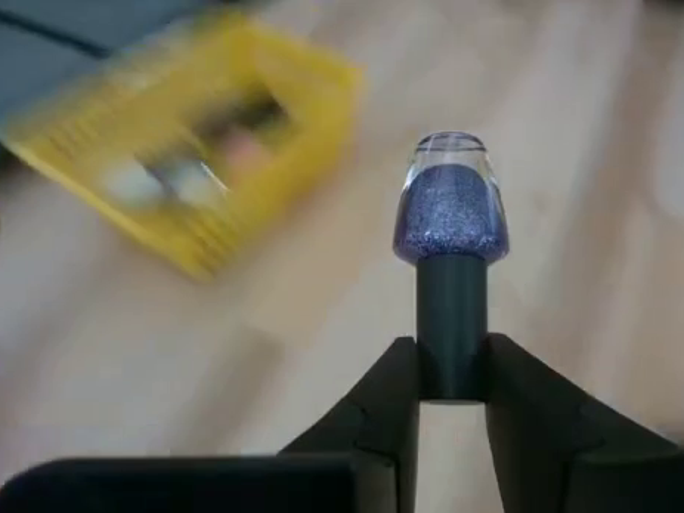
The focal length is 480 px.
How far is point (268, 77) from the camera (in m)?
0.307
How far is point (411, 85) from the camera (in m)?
0.367
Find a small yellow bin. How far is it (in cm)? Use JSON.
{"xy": [220, 64], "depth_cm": 30.8}
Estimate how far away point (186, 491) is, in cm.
3.5
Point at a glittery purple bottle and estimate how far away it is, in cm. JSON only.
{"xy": [451, 216], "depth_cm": 10.8}
